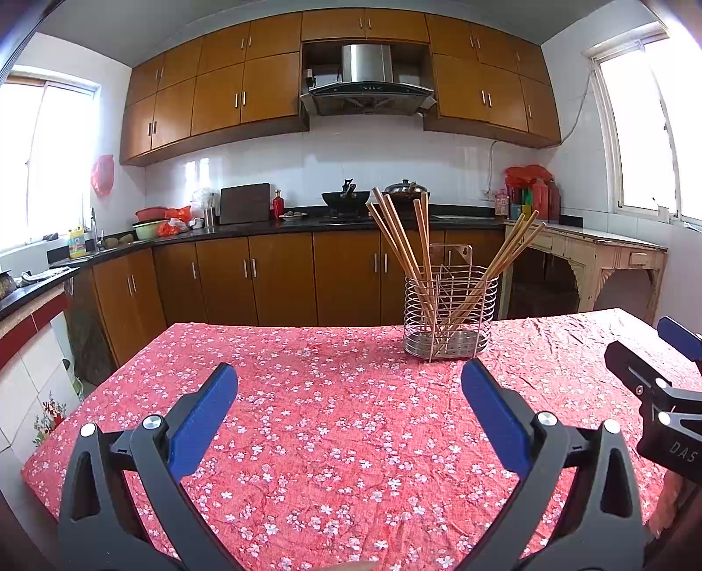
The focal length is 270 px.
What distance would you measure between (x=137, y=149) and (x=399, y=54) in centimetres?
221.7

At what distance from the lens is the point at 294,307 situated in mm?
1620

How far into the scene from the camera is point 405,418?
285 mm

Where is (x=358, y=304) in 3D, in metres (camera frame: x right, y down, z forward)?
(0.050, 0.112, 1.618)

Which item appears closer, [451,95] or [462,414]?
[462,414]

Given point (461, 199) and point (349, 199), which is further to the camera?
point (461, 199)

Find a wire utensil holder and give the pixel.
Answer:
[449,320]

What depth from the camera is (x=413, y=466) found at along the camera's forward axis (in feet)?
0.707

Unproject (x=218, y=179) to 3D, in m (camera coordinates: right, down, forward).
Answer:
(-1.099, -0.877, 1.942)

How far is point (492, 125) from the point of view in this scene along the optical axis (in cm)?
151.3

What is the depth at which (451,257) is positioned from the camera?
5.037ft

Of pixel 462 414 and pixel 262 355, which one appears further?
pixel 262 355

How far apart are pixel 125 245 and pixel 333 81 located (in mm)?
2024

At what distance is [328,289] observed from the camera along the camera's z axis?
5.208 feet

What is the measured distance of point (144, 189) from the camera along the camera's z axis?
1922mm

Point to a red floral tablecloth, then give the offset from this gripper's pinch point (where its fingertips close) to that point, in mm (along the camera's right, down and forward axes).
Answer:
[334,439], offset (-17, 131, 128)

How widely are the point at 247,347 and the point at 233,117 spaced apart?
1722mm

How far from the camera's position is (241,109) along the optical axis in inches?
56.93

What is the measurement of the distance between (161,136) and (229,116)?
0.620 meters
